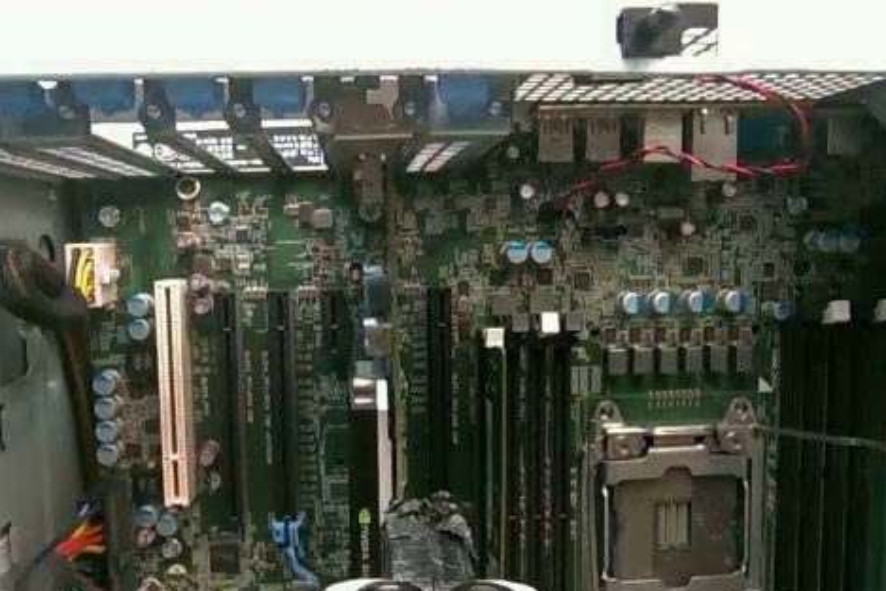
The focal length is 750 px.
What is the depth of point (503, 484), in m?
0.29
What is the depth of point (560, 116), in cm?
26.9
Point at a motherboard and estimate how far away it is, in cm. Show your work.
Location: (512, 352)
Endpoints: (92, 362), (780, 379)
Size in the image = √((780 − 92)² + (379 − 362)²) = 688 px
Actual size ≈ 27.5 cm
Depth = focal length × actual size ÷ size in the image = 750 × 27.5 ÷ 688 = 30.0 cm
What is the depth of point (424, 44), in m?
0.14
